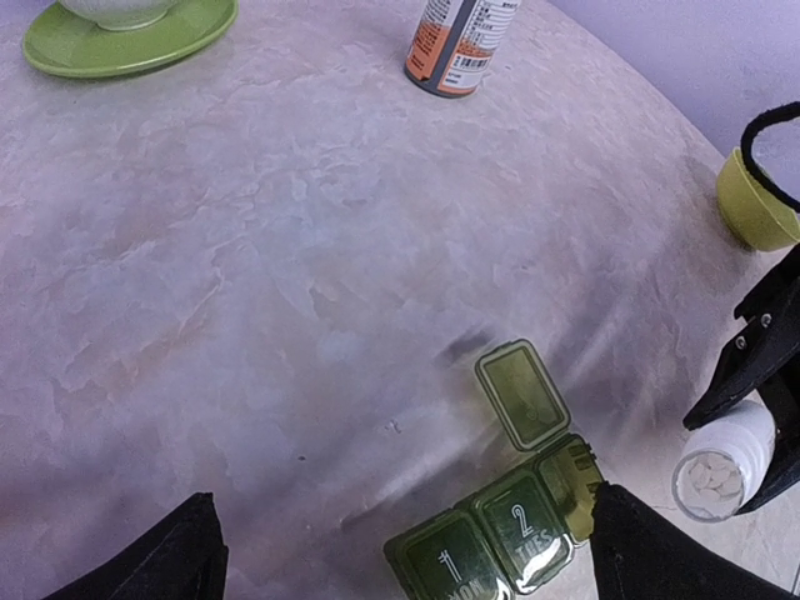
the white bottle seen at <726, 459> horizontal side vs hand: right
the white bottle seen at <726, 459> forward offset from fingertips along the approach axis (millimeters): 7
